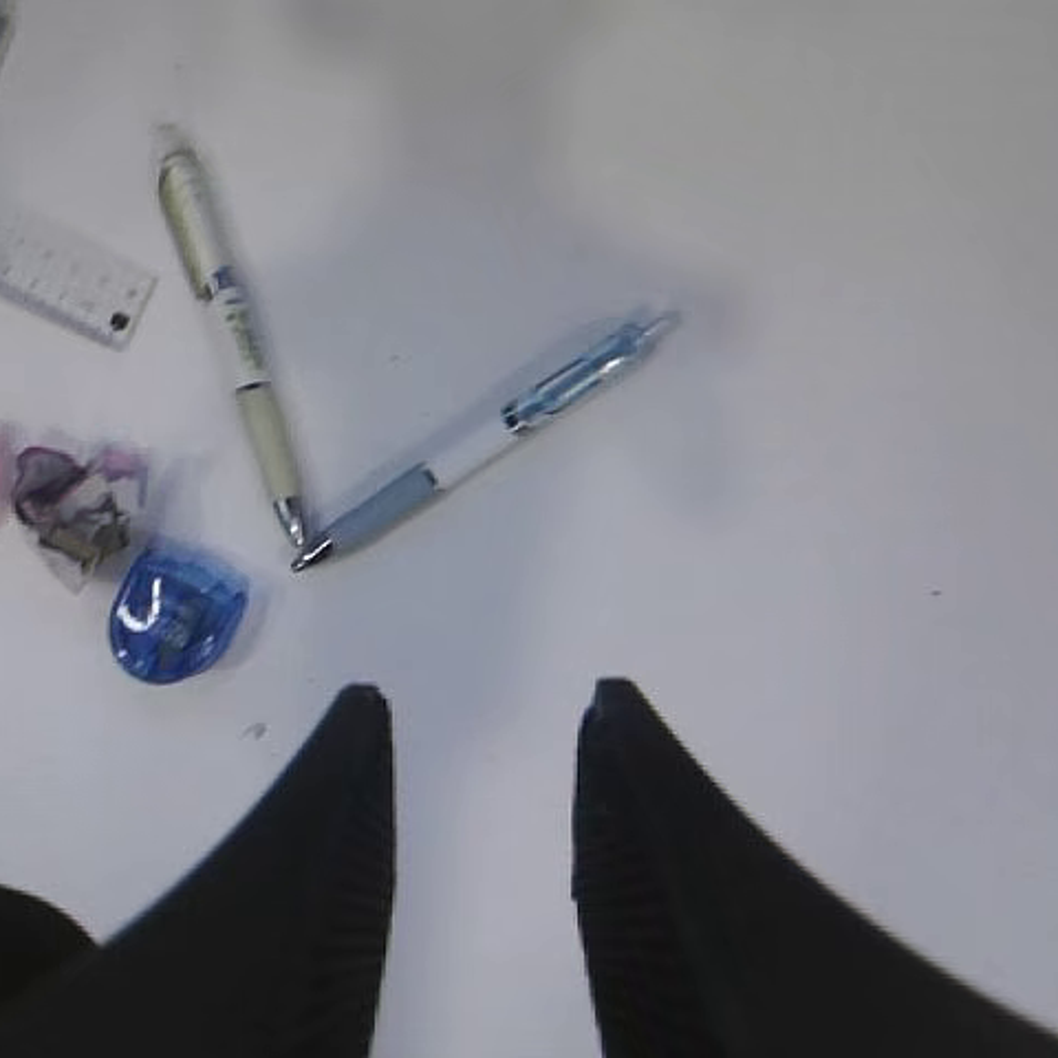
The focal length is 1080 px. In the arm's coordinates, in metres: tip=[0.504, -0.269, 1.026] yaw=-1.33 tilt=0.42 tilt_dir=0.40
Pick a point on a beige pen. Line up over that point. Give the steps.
Beige pen: at (186, 199)
Where the gripper would land: (513, 553)
Gap right in the image ≈ -0.108 m
Gap up in the image ≈ 0.118 m
Image right, in the arm's axes = (cos(yaw), sin(yaw)) = (cos(-1.33), sin(-1.33)) = (0.238, -0.971)
Image up, in the arm's axes = (-sin(yaw), cos(yaw)) = (0.971, 0.238)
Move = gap right * image right + gap up * image up = -0.108 * (0.238, -0.971) + 0.118 * (0.971, 0.238) = (0.089, 0.133) m
New position = tip + move = (0.504, -0.269) + (0.089, 0.133) = (0.593, -0.136) m
Length of the move = sqrt(0.089^2 + 0.133^2) = 0.160 m
Lined up before the move (within 0.02 m)? 0.160 >= 0.02, so no
